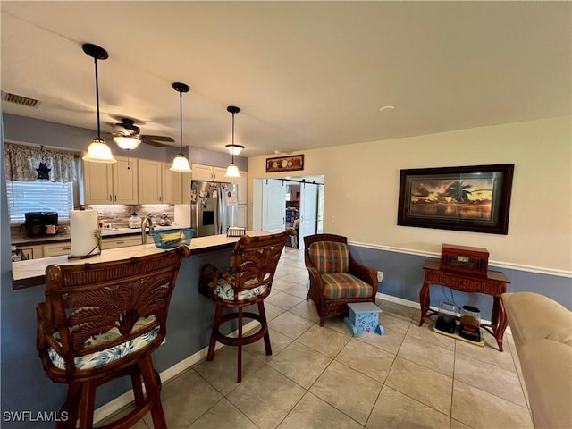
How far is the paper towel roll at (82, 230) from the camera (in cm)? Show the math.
Edge pixels: (84, 209), (85, 256)
Real size: about 28.7 cm
Size in pixels = sqrt((85 - 84)^2 + (256 - 209)^2) = 47 px
Focal length: about 230 px
Distance from the camera = focal length * real size / size in pixels = 230 * 28.7 / 47 = 140.4 cm
